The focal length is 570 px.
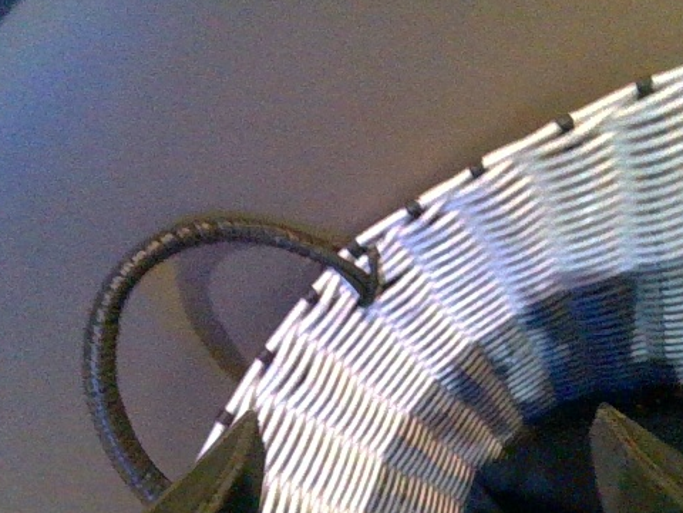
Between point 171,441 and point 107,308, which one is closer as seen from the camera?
point 107,308

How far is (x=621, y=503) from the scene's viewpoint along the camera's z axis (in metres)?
0.088

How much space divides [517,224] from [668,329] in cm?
12.9

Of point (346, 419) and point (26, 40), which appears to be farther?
point (346, 419)

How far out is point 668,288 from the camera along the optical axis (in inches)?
11.47

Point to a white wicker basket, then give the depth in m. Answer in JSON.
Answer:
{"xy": [582, 231], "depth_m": 0.268}

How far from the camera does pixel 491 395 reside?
0.338 m

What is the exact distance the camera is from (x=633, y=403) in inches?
13.78

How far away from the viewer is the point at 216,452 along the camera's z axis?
0.089 m

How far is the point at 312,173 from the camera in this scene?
0.262m

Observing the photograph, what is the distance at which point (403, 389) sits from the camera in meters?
0.315

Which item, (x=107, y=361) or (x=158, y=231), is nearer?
(x=107, y=361)

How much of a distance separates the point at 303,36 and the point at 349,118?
0.128 ft

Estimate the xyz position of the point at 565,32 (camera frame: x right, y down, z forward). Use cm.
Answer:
(9.7, -9.7, 24.7)

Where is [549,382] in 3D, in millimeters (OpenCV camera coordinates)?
(129, 78, 341)

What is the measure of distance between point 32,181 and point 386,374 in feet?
0.623

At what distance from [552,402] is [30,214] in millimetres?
307

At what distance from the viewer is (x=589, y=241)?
0.890 feet
